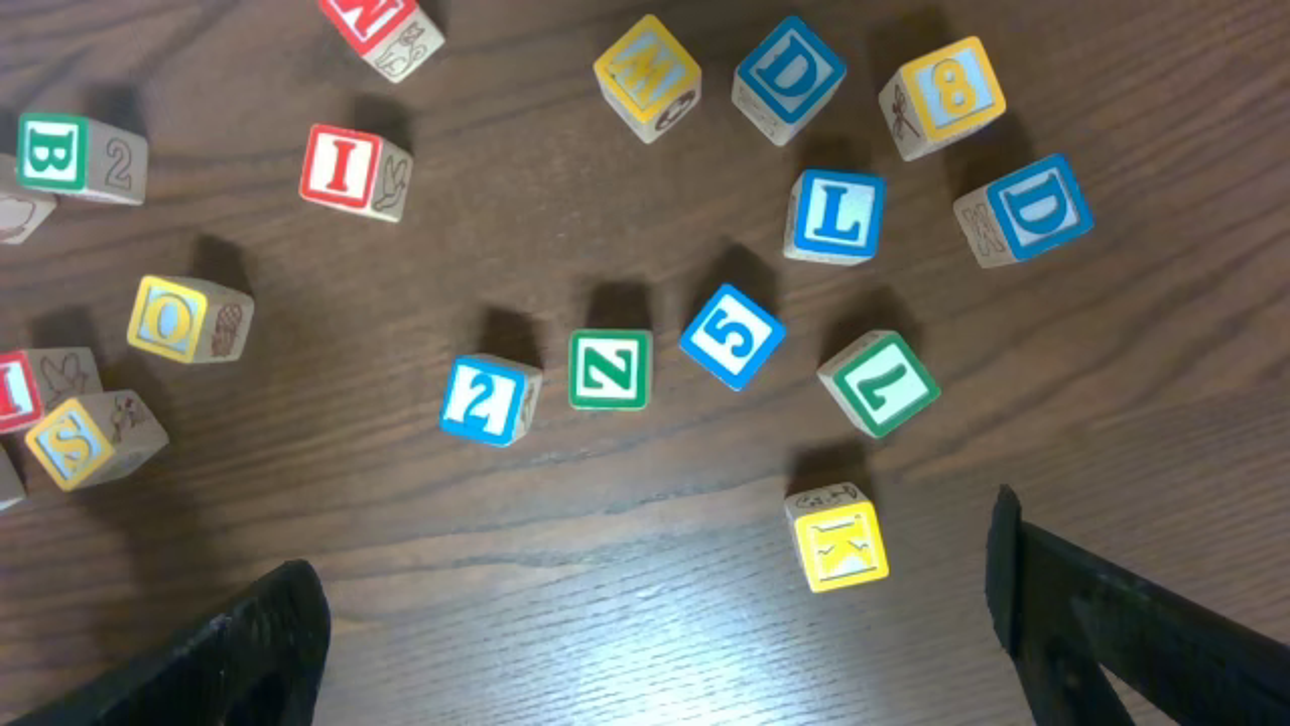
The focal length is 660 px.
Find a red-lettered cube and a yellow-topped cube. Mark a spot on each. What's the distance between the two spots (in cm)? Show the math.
Red-lettered cube: pixel (355, 178), depth ≈ 25.6 cm
Yellow-topped cube: pixel (648, 69), depth ≈ 24.5 cm
Gap across the image ≈ 12.1 cm
Depth gap = 25.6 - 24.5 = 1.1 cm
Straight-line distance = sqrt(gap across the image^2 + depth gap^2) = sqrt(12.1^2 + 1.1^2) = 12.1 cm
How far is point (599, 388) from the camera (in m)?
0.252
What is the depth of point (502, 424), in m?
0.255
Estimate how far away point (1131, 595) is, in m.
0.069
